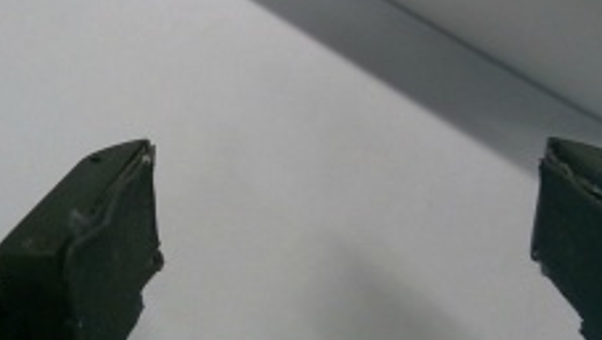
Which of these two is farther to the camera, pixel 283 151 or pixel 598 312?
pixel 283 151

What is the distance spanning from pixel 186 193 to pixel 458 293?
3.02 inches

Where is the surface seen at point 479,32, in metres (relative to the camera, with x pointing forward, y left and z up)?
(0.171, -0.053, 0.041)

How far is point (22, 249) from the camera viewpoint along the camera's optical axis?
0.066 m

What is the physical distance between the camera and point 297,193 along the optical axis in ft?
0.521

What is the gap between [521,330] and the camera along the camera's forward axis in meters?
0.139

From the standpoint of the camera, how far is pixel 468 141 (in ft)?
0.544

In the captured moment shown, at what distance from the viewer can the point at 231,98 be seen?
17.6 centimetres

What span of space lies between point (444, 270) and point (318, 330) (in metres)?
0.036

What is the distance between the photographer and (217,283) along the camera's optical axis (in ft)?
0.482

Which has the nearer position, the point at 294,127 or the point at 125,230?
the point at 125,230

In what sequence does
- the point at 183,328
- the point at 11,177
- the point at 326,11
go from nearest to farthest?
the point at 183,328 → the point at 11,177 → the point at 326,11

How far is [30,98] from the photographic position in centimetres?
17.8

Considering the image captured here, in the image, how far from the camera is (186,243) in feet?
0.501

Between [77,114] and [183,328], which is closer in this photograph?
[183,328]

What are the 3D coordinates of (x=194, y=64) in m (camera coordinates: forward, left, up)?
(0.183, 0.034, 0.034)

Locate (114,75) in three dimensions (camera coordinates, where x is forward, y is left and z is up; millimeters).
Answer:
(181, 60, 30)

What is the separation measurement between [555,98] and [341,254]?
0.082 metres

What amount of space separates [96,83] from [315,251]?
0.089 metres

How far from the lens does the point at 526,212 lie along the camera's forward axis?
0.507 feet

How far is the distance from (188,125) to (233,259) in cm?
4.5

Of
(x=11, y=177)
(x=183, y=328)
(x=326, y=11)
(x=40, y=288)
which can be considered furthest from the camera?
(x=326, y=11)

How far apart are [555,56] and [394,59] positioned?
0.047 metres
